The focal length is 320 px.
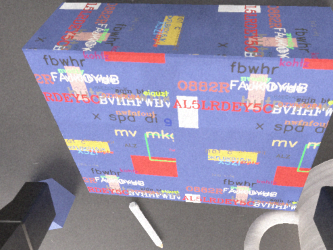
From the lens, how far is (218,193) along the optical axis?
0.581ft

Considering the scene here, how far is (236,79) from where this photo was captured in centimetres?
12.0

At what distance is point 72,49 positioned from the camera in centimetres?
12.5

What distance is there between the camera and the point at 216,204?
26.5cm

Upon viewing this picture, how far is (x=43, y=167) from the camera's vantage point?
0.267m

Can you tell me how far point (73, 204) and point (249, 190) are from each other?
7.57 inches

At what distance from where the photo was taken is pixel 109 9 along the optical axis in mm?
147

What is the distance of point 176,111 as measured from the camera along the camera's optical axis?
0.451 feet

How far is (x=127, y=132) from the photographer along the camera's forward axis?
0.500 feet

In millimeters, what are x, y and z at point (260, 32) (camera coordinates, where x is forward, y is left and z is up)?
(123, -37, 36)

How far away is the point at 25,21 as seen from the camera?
0.169 metres

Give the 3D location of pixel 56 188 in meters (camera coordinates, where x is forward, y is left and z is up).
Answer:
(0.277, 0.092, -0.054)

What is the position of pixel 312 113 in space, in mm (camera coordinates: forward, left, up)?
(125, -58, 5)
